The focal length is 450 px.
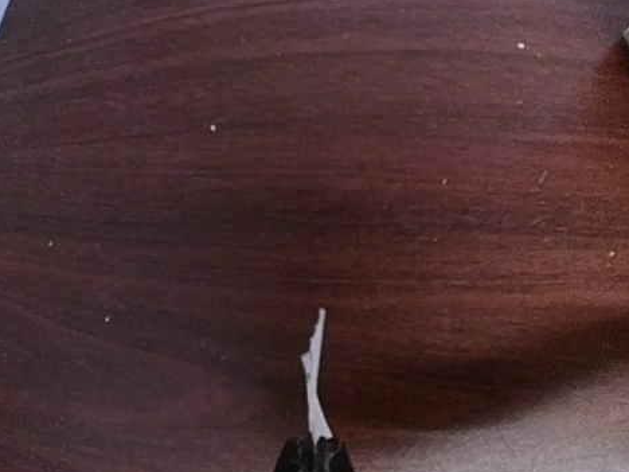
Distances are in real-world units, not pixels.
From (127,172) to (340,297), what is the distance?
0.325 ft

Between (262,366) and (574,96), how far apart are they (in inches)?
6.28

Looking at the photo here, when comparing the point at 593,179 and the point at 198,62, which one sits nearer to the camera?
the point at 593,179

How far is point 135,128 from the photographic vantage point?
0.577 ft

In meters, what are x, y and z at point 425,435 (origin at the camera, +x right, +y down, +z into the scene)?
(0.038, 0.068, 0.142)

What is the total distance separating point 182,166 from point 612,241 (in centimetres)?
16.8

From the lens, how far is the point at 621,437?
0.132 m

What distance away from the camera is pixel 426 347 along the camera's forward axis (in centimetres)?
14.8

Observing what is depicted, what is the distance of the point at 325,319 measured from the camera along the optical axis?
0.153 m

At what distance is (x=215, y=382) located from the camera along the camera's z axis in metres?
0.154

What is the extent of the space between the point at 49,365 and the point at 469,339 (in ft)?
0.546

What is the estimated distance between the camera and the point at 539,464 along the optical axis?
0.135 m

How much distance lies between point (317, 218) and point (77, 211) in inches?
4.01

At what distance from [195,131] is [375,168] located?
72 mm

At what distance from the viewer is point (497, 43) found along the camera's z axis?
16.3cm

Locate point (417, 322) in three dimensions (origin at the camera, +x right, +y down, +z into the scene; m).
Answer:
(0.035, 0.029, 0.149)

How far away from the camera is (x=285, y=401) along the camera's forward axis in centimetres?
15.0

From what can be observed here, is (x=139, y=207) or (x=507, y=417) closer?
(x=507, y=417)

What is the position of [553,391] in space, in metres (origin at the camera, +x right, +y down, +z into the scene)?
(0.084, 0.056, 0.139)

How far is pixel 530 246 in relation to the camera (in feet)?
0.488
